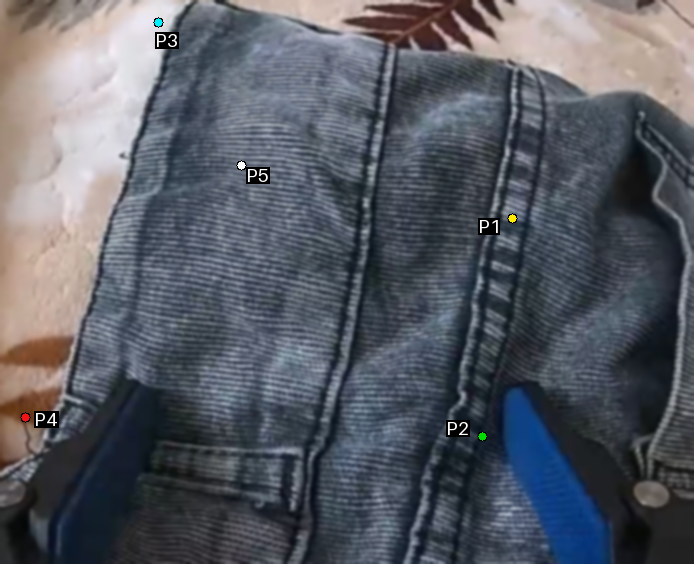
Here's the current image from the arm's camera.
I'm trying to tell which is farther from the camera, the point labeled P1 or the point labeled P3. point labeled P3
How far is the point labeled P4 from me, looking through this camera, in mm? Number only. 111
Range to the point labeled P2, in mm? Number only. 102
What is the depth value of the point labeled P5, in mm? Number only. 117
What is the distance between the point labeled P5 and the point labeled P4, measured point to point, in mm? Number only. 85
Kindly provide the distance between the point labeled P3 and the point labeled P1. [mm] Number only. 149
